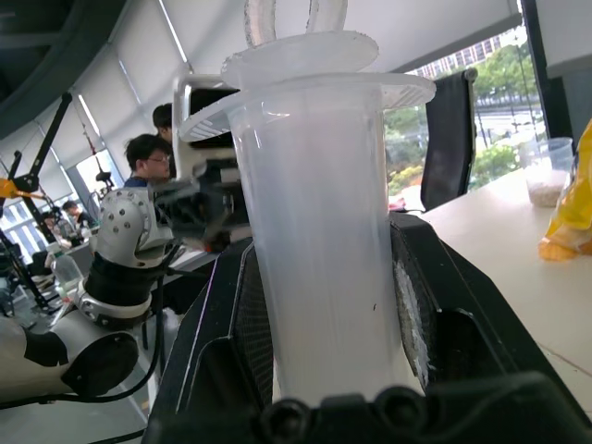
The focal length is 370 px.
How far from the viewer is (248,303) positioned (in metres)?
0.07

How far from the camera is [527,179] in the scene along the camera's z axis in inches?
23.24

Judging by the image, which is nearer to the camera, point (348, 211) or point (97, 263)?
point (348, 211)

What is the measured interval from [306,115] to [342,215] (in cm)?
2.2

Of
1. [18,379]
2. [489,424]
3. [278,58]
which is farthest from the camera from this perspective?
[18,379]

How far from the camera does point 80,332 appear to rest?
0.32m

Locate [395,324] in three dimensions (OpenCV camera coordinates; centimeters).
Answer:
(2.4, 2.4, 8.5)

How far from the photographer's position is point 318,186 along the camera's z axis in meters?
0.07

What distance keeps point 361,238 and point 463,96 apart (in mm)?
1121

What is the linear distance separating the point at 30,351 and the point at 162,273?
0.12 meters

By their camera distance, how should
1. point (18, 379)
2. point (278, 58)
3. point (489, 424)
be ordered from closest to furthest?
1. point (489, 424)
2. point (278, 58)
3. point (18, 379)

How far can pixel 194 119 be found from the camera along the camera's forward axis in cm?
8.4

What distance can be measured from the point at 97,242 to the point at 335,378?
0.28 meters

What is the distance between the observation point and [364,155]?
76mm

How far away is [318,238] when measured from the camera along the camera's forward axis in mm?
77

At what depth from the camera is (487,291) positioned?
6.3 centimetres

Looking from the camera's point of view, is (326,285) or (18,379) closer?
(326,285)

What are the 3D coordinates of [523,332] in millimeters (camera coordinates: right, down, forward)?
(39, 19, 61)

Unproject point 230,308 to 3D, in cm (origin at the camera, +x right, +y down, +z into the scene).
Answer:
(-1.1, 1.6, 6.8)

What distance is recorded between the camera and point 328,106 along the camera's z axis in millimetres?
72

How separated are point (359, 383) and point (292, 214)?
43 mm

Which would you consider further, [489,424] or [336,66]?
[336,66]
